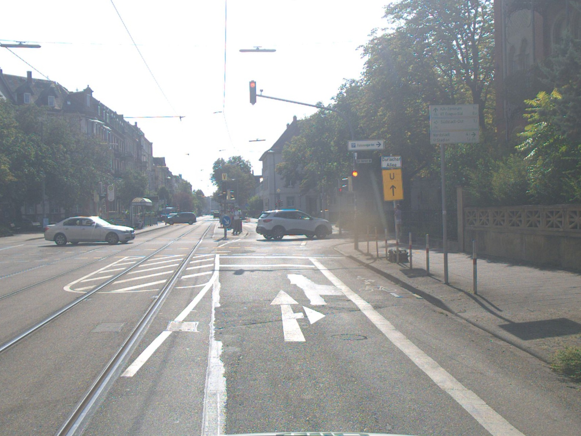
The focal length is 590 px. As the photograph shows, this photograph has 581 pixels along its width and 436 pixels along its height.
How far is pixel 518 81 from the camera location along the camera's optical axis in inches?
912

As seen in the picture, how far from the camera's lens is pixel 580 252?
12.8m

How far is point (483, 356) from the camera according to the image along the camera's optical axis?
21.4ft

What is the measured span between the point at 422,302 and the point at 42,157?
49.1m

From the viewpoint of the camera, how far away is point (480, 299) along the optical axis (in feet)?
33.0

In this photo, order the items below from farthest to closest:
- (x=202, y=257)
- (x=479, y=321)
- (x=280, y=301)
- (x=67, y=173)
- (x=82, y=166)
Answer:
(x=82, y=166) → (x=67, y=173) → (x=202, y=257) → (x=280, y=301) → (x=479, y=321)

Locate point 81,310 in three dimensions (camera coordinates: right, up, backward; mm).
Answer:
(-3371, -1426, -9495)

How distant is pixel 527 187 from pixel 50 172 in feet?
155

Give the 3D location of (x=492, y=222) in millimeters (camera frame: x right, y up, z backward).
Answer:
(5837, -121, -16959)

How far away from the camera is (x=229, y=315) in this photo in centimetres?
914

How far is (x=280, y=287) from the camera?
12218mm

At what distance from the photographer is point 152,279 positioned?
533 inches

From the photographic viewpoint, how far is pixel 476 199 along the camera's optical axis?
58.1 feet

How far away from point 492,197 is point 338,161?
26138 millimetres

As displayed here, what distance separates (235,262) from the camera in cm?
1828

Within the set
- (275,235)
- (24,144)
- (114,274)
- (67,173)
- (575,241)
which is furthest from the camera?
(67,173)

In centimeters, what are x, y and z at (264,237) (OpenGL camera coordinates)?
(-151, -106, -3383)

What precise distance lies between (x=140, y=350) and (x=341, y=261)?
12.5 meters

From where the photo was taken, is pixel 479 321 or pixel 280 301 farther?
pixel 280 301

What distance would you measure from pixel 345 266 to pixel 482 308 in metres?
7.85

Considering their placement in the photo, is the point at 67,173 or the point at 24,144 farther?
the point at 67,173

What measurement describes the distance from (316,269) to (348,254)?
527cm

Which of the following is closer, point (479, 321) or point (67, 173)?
point (479, 321)
